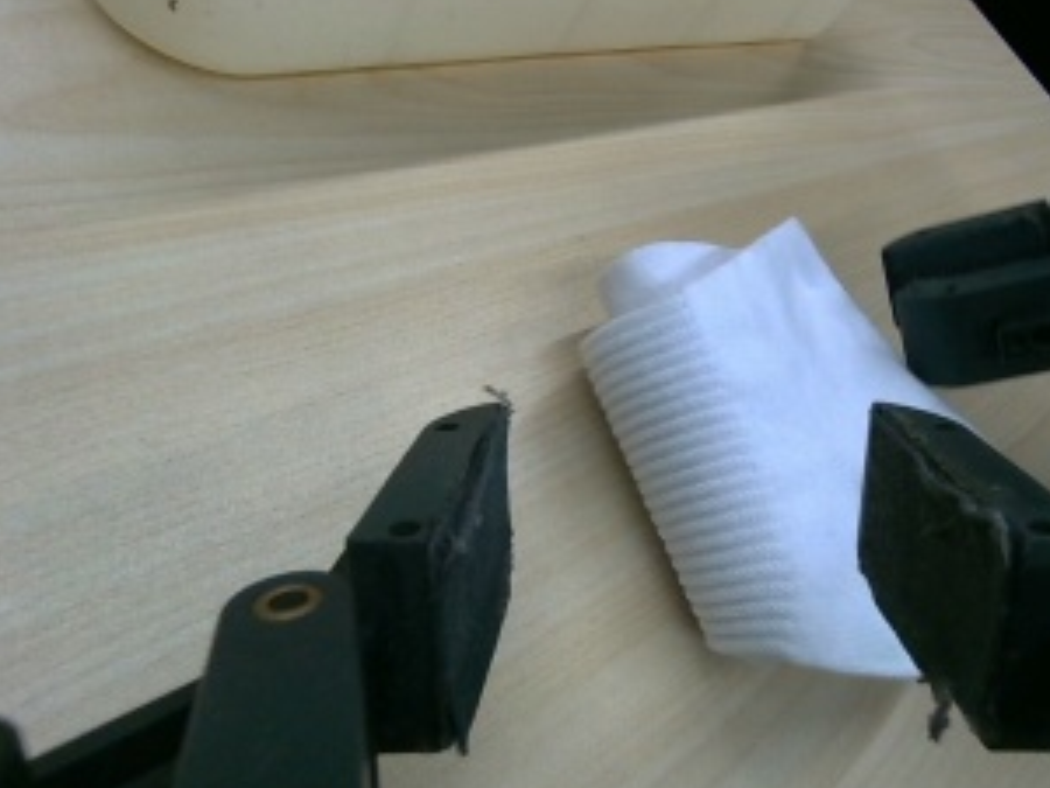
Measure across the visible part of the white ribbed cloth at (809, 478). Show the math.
Physical size ≈ 9.5 cm
Opposite edges: (705, 246), (898, 677)
Size in pixels = √((898 - 705)² + (677 - 246)²) = 472 px
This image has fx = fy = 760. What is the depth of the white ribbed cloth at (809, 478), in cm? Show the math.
Distance = focal length · physical size / size in pixels = 760 · 9.5 / 472 = 15.3 cm
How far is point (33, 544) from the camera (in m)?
0.112
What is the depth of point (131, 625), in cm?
11.3
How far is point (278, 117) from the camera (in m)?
0.170
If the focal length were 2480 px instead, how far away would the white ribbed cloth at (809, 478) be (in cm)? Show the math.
Distance = focal length · physical size / size in pixels = 2480 · 9.5 / 472 = 49.9 cm
